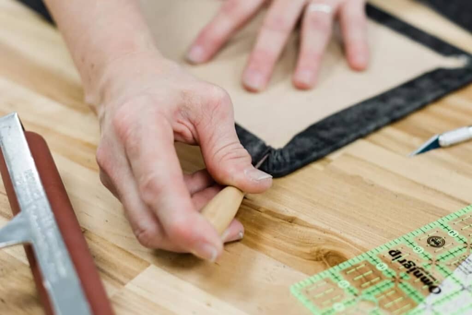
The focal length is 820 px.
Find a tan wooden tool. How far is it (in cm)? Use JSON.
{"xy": [225, 205], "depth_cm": 48.1}
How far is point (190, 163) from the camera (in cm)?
57.3
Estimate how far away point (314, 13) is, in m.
0.71
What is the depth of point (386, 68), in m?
0.69
